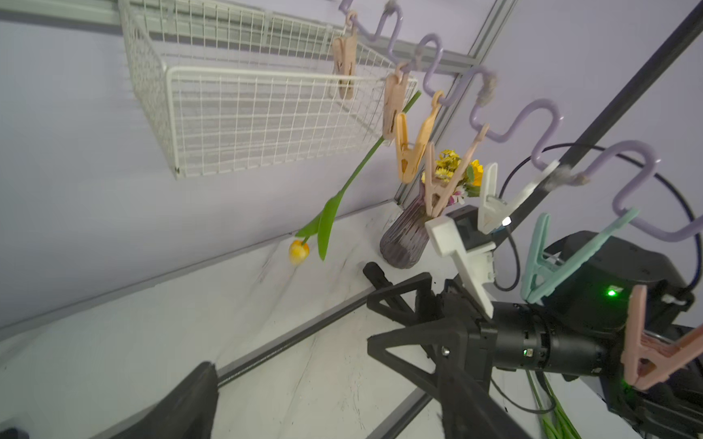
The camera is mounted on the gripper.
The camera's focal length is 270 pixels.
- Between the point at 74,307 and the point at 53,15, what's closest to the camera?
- the point at 53,15
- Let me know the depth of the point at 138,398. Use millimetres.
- 337 mm
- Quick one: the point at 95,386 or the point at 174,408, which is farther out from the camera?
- the point at 95,386
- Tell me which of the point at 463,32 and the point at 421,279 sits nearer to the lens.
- the point at 421,279
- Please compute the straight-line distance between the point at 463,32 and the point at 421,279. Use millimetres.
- 550 mm
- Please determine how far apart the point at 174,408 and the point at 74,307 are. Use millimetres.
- 506 mm
